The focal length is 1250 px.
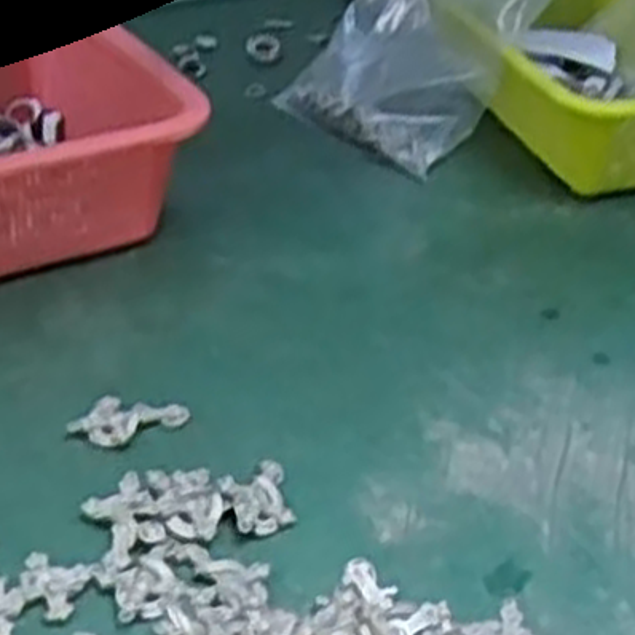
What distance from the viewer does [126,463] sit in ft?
1.789

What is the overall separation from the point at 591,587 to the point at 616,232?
12.21 inches

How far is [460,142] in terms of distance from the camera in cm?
81.8

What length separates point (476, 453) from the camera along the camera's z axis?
0.559m

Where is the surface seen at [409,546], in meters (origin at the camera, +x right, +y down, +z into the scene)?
(0.037, 0.093, 0.504)

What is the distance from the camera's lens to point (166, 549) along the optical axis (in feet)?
1.605

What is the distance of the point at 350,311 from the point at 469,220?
0.424 feet

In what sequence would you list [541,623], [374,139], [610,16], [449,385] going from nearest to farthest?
1. [541,623]
2. [449,385]
3. [374,139]
4. [610,16]

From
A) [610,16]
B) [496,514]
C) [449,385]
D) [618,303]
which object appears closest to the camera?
[496,514]

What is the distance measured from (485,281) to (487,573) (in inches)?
9.19

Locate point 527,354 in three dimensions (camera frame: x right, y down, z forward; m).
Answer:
(0.106, 0.019, 0.629)

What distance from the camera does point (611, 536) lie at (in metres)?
0.511

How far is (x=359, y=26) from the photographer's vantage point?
2.853 ft

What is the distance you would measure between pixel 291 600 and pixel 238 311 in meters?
0.217

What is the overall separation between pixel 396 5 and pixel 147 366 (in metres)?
0.375

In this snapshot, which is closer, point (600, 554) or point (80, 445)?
point (600, 554)

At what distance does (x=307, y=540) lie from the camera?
1.663ft

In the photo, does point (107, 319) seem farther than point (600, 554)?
Yes

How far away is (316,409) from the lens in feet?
1.919

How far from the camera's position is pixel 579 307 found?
2.205ft

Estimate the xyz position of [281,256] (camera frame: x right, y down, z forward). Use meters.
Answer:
(-0.020, -0.034, 0.708)

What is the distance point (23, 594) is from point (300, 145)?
1.407 ft

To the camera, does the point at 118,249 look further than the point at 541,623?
Yes
